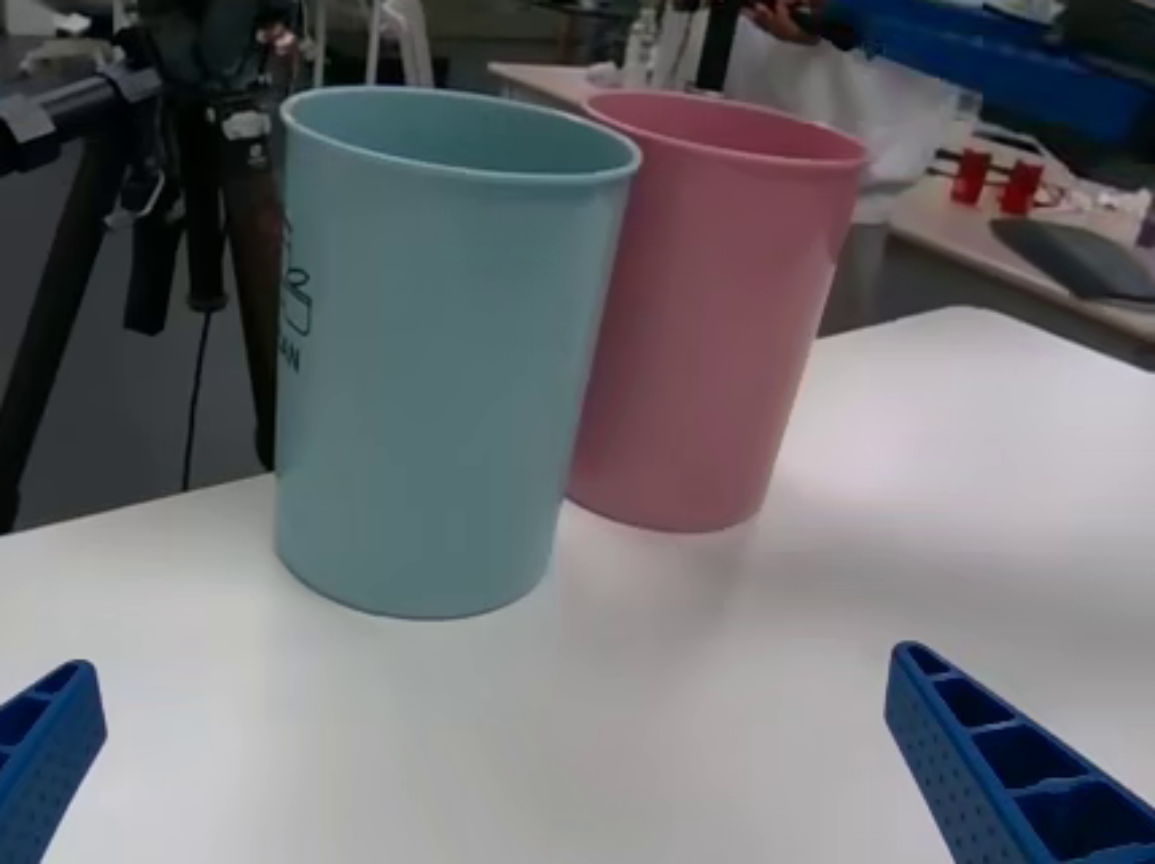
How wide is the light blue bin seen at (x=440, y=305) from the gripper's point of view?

131 mm.

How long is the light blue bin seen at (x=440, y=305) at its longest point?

245 mm.

